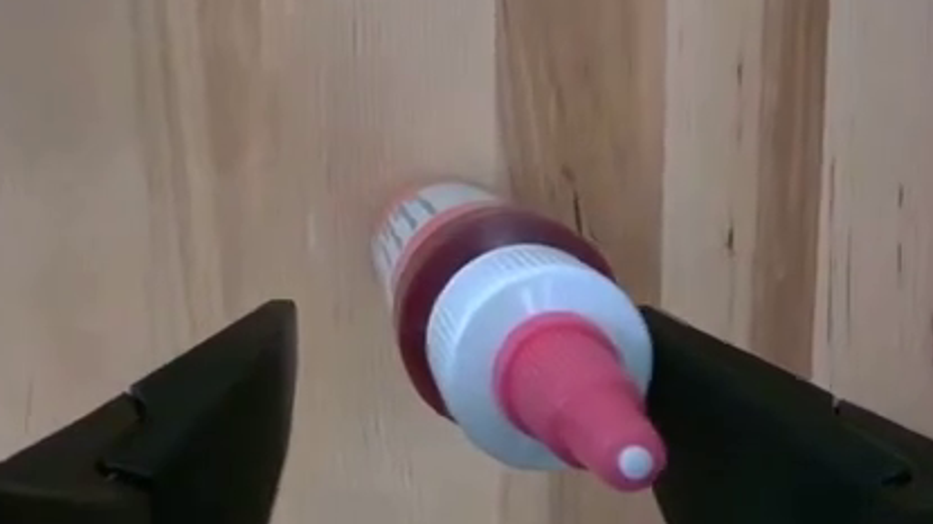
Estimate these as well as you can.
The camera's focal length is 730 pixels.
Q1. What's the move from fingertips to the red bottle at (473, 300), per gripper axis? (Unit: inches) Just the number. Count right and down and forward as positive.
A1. (-0.1, -0.5, -0.5)

